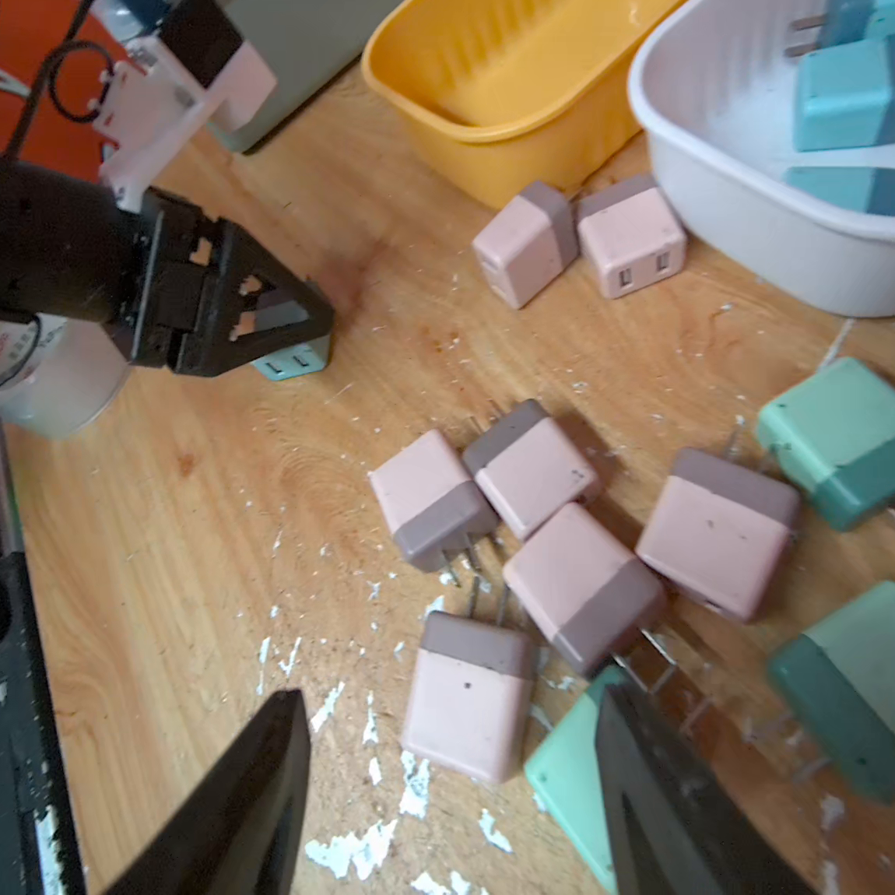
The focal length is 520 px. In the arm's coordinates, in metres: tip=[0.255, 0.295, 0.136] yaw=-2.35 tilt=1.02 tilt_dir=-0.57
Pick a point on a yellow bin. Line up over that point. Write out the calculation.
Yellow bin: at (501, 56)
Spot straight below the gripper: (545, 727)
Offset right in the picture ≈ -0.002 m
Offset up in the picture ≈ 0.397 m
Picture right, in the arm's axes = (cos(yaw), sin(yaw)) = (cos(-2.35), sin(-2.35)) = (-0.703, -0.711)
Picture up, in the arm's axes = (-sin(yaw), cos(yaw)) = (0.711, -0.703)
Move = offset right * picture right + offset up * picture up = -0.002 * (-0.703, -0.711) + 0.397 * (0.711, -0.703) = (0.284, -0.278) m
Goal = tip + move = (0.255, 0.295) + (0.284, -0.278) = (0.539, 0.017) m
Length of the move = sqrt(0.284^2 + (-0.278)^2) = 0.397 m
Lined up before the move (within 0.02 m)? 0.397 >= 0.02, so no
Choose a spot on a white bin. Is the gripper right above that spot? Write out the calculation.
White bin: at (714, 72)
Spot straight below the gripper: (545, 727)
Offset right in the picture ≈ 0.111 m
Offset up in the picture ≈ 0.276 m
Picture right, in the arm's axes = (cos(yaw), sin(yaw)) = (cos(-2.35), sin(-2.35)) = (-0.703, -0.711)
Picture up, in the arm's axes = (-sin(yaw), cos(yaw)) = (0.711, -0.703)
Move = offset right * picture right + offset up * picture up = 0.111 * (-0.703, -0.711) + 0.276 * (0.711, -0.703) = (0.118, -0.273) m
Goal = tip + move = (0.255, 0.295) + (0.118, -0.273) = (0.373, 0.022) m
Length of the move = sqrt(0.118^2 + (-0.273)^2) = 0.297 m
Lined up (within 0.02 m)? 0.297 >= 0.02, so no
